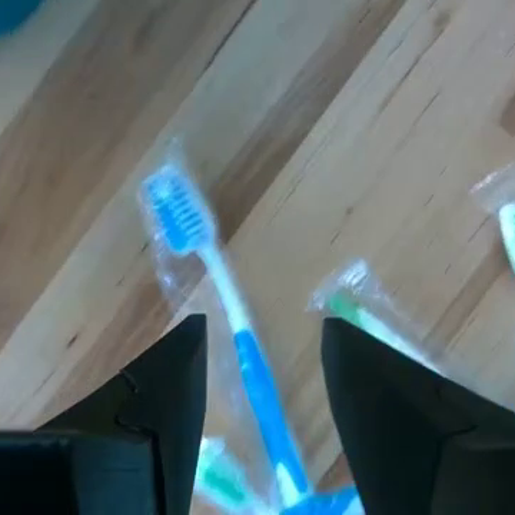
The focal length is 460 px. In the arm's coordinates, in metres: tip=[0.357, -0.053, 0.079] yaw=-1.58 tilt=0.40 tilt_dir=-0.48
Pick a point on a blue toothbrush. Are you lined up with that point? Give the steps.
Blue toothbrush: pixel (216, 279)
Spot straight below the gripper: (213, 312)
Gap right in the image ≈ 0.001 m
Gap up in the image ≈ 0.013 m
Image right, in the arm's axes = (cos(yaw), sin(yaw)) = (cos(-1.58), sin(-1.58)) = (-0.009, -1.000)
Image up, in the arm's axes = (-sin(yaw), cos(yaw)) = (1.000, -0.009)
Move = gap right × image right + gap up × image up = 0.001 × (-0.009, -1.000) + 0.013 × (1.000, -0.009) = (0.013, -0.001) m
New position = tip + move = (0.357, -0.053) + (0.013, -0.001) = (0.370, -0.054) m
Length of the move = √(0.013² + (-0.001)²) = 0.013 m
Lined up (within 0.02 m)? 0.013 < 0.02, so yes
